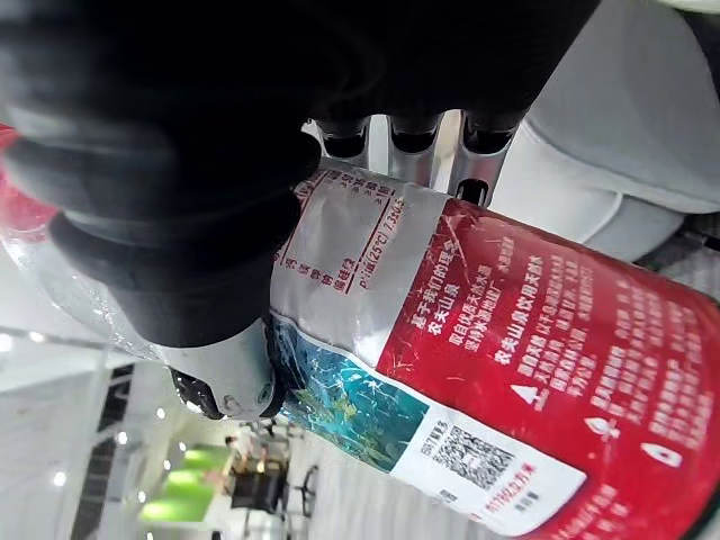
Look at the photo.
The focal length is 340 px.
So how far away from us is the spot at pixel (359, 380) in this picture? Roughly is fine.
81 mm
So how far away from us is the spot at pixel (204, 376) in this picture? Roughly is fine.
72 mm
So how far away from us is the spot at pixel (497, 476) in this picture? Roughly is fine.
78 mm
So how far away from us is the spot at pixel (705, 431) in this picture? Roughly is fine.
70 mm
